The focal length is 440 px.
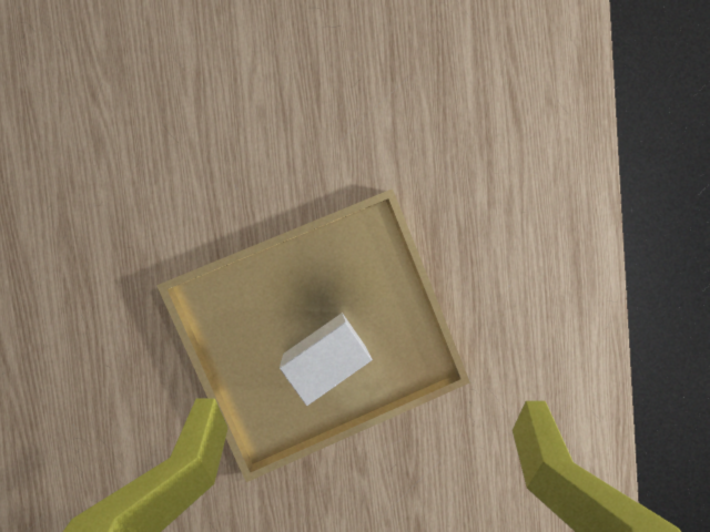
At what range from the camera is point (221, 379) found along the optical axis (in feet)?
1.34

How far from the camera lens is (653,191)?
4.642 feet

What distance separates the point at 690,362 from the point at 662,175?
2.032ft

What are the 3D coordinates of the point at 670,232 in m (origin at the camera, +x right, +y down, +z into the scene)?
(1.015, -0.109, 1.427)

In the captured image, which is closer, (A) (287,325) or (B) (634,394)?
(A) (287,325)

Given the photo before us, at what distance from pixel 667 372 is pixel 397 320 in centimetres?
145.1

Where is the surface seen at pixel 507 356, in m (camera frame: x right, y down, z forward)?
(0.150, 0.089, 0.435)

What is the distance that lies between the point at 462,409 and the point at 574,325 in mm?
139

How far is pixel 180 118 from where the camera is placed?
15.64 inches

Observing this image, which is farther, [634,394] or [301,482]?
[634,394]

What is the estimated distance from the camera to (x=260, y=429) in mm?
414

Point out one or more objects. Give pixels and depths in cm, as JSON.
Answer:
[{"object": "tray", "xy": [293, 302], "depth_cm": 41.1}, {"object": "box", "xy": [324, 359], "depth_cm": 36.6}]

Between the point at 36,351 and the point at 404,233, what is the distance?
13.62 inches

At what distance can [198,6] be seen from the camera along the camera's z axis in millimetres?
394

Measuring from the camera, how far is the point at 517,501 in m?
0.44

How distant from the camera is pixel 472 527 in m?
0.44

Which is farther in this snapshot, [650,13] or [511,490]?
[650,13]

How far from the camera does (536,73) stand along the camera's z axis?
424 millimetres
